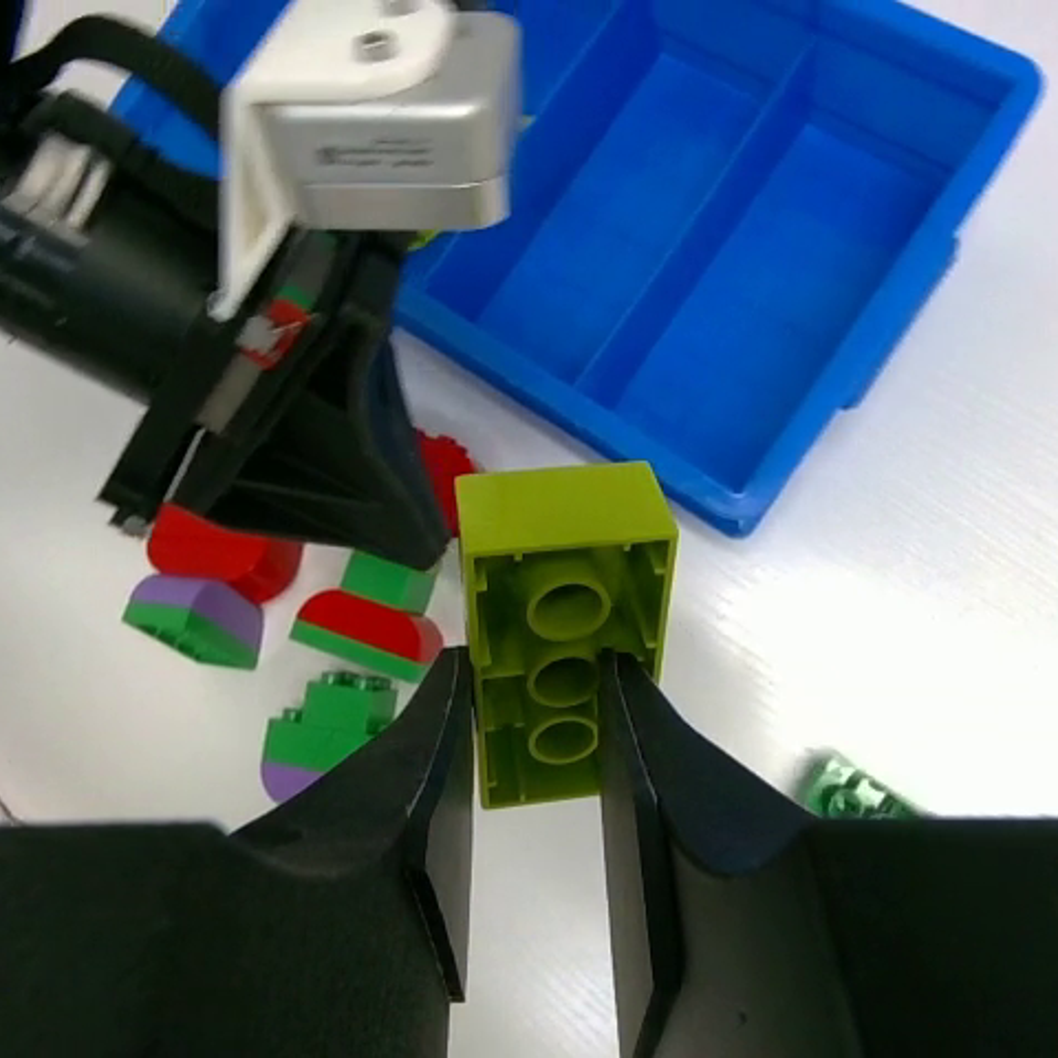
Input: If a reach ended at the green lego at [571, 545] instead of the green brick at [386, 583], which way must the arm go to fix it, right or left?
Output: left
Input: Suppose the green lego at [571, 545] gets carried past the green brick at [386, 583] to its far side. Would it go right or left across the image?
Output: left
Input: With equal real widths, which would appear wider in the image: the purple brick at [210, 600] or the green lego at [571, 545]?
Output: the green lego
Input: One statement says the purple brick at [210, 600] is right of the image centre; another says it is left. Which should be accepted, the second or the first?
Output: the second
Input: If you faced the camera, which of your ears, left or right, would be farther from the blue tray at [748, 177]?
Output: right
